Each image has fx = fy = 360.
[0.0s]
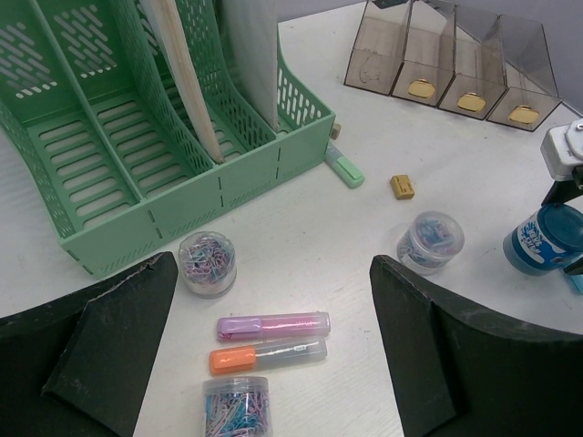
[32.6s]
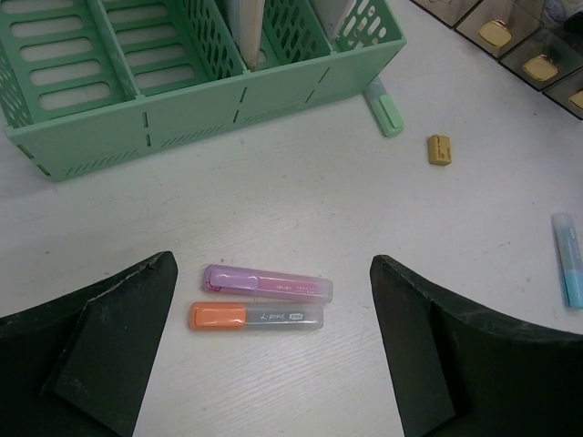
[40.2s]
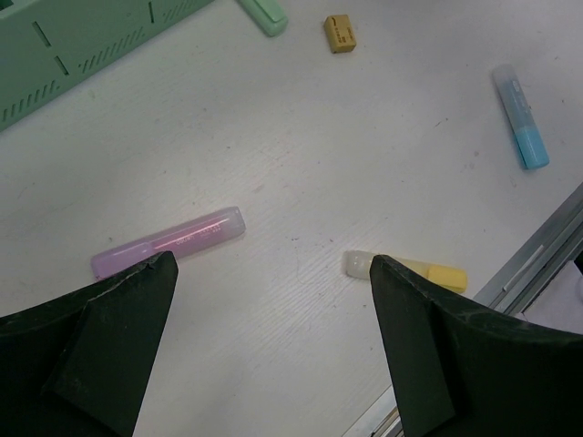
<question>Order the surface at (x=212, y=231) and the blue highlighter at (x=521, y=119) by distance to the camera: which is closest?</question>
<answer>The surface at (x=212, y=231)</answer>
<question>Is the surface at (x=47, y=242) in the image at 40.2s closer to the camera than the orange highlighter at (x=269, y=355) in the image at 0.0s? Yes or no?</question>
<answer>Yes</answer>
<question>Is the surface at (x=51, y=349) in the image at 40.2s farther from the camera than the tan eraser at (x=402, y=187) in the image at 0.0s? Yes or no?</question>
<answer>No</answer>
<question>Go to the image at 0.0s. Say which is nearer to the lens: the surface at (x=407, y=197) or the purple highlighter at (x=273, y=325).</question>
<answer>The purple highlighter at (x=273, y=325)</answer>
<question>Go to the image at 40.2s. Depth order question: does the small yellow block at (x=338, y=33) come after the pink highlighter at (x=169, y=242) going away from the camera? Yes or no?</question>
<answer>Yes</answer>
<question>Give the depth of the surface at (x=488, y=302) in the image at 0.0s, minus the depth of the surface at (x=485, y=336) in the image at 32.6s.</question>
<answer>35.1 cm</answer>
